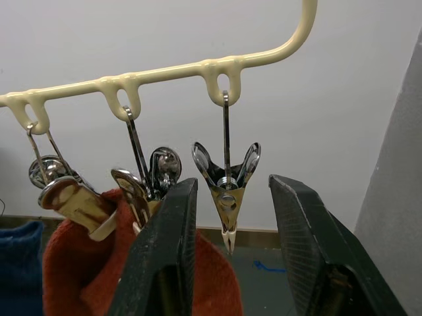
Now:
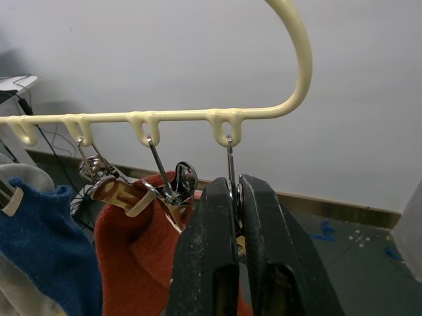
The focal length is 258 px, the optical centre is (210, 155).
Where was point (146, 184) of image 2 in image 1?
moved
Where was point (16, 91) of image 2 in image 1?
out of view
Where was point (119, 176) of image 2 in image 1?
moved
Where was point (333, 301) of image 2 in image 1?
on the gripper
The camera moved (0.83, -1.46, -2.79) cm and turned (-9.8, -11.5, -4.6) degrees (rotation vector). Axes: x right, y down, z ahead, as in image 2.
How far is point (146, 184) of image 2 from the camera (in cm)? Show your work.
Match in image 1: it moved, so can't triangulate
Depth by eye ≈ 13.8 cm
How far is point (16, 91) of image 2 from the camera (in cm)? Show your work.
Match in image 1: out of view, so can't triangulate
Depth by eye ≈ 90.0 cm
